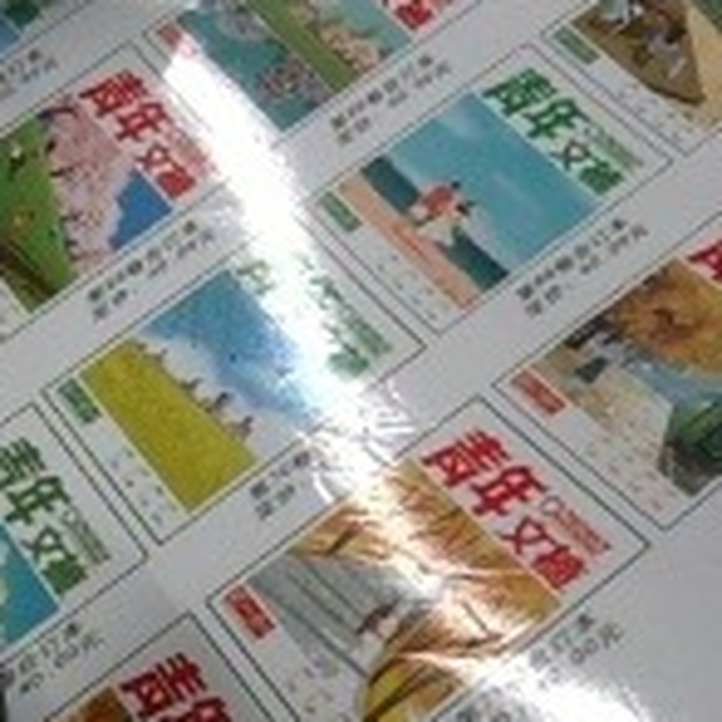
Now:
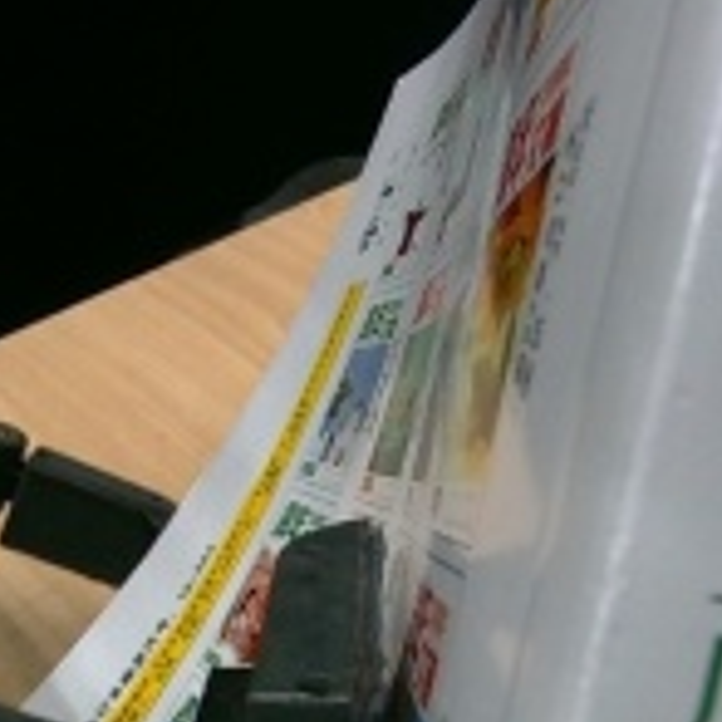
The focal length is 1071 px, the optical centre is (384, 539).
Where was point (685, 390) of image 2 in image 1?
moved
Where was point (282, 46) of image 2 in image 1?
out of view
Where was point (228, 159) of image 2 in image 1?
out of view
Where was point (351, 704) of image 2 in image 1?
moved
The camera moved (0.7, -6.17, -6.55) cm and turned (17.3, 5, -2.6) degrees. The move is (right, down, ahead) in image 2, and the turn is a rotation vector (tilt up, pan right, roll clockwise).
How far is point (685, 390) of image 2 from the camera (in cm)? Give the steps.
Same point in image 1: it moved, so can't triangulate
Estimated depth ≈ 4.9 cm
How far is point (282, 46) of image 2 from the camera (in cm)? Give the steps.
Same point in image 1: out of view, so can't triangulate
Estimated depth ≈ 148.2 cm
